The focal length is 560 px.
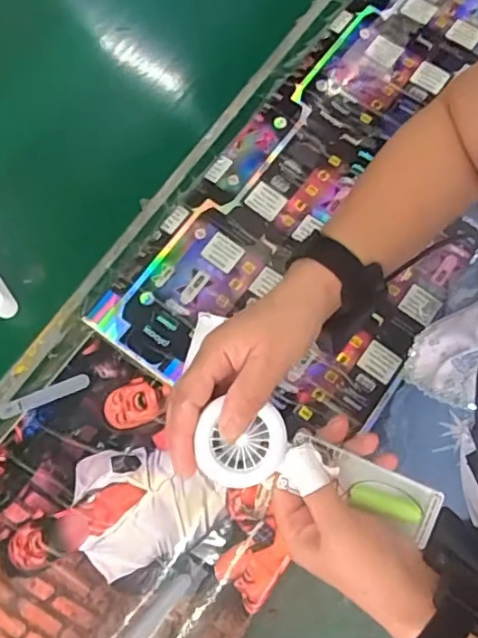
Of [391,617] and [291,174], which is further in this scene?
[291,174]

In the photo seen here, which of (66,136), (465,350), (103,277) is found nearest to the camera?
(465,350)

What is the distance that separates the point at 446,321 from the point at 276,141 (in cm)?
32.5

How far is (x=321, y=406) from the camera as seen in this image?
0.589 meters

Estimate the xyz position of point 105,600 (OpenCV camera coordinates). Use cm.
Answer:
(-12.8, 27.3, 55.5)

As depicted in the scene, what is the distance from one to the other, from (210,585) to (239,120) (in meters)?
0.515

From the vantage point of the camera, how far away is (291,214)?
2.127 feet

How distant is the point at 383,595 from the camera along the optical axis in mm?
320

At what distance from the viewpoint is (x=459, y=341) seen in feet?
1.439

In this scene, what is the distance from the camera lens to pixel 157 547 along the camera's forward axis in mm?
564

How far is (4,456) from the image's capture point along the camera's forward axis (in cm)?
59.9

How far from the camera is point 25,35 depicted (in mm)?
828

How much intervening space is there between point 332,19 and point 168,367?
0.477 metres

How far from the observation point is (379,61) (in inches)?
27.20

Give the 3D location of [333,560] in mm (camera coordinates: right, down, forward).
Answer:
(57, 144, 328)

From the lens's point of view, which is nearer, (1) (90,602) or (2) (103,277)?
(1) (90,602)

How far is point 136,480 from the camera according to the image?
0.584 meters

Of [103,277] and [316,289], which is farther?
[103,277]

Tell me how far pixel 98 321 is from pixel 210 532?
0.252 meters

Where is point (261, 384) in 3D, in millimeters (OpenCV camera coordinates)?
(14, 39, 337)

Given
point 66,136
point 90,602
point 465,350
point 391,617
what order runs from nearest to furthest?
point 391,617, point 465,350, point 90,602, point 66,136

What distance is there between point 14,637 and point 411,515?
16.57 inches

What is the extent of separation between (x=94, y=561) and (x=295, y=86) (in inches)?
22.54
